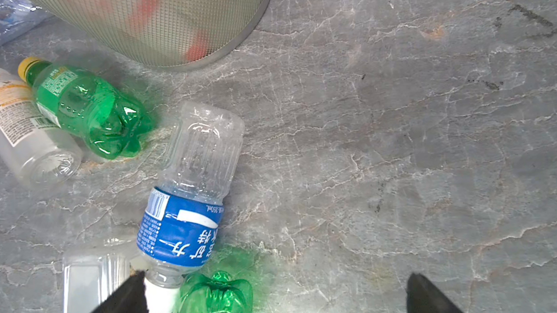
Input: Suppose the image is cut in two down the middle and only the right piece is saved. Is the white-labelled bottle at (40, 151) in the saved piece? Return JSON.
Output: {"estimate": "no"}
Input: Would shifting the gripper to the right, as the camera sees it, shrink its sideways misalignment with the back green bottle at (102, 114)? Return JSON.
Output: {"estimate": "no"}
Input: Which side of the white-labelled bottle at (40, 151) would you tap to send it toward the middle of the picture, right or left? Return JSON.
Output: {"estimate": "left"}
